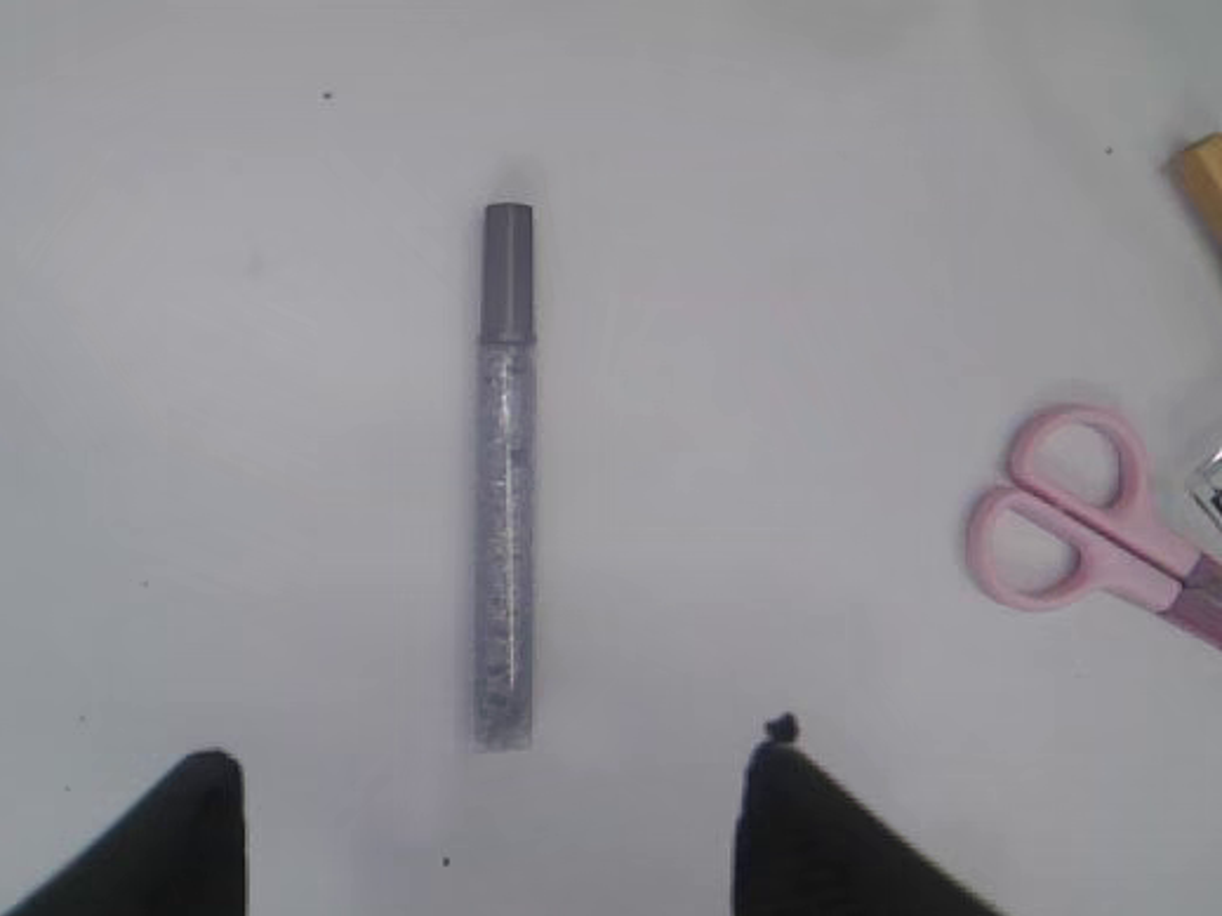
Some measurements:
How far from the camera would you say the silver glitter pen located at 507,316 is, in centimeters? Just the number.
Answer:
27
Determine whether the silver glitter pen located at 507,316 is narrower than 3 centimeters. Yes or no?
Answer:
Yes.
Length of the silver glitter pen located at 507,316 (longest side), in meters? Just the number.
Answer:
0.13
